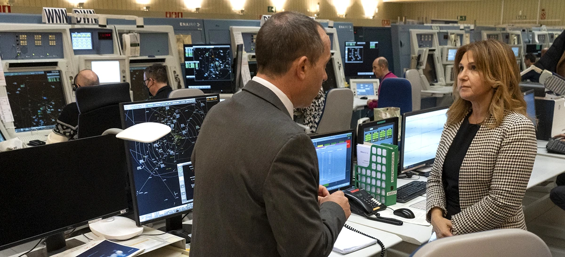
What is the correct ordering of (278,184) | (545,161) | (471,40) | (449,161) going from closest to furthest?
(278,184) < (449,161) < (545,161) < (471,40)

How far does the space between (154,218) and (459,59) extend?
1.46 m

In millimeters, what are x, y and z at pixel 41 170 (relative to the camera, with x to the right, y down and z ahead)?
(-846, 147, 1645)

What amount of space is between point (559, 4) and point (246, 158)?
56.1 ft

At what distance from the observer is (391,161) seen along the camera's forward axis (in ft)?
7.97

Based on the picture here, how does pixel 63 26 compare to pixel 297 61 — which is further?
pixel 63 26

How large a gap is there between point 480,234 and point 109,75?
4.76m

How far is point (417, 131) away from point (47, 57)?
3755 millimetres

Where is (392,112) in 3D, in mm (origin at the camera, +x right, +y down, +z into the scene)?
(726, -103, 3094)

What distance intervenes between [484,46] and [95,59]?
4.19 meters

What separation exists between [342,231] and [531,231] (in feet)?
8.06

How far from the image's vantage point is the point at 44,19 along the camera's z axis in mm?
4691

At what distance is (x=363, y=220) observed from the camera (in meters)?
2.32

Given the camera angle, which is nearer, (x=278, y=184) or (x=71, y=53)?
(x=278, y=184)

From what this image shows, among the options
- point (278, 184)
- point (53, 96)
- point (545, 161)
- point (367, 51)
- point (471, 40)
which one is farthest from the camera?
point (471, 40)

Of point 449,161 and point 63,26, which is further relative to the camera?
point 63,26

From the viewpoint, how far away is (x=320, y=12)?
47.5 feet

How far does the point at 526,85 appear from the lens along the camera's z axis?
4273 millimetres

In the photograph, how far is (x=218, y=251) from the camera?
1.18m

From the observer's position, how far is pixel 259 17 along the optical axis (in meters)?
12.5

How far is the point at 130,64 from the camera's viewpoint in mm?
5438

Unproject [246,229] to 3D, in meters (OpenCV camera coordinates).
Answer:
(-0.09, 0.25, 1.14)

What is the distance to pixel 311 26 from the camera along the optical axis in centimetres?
120
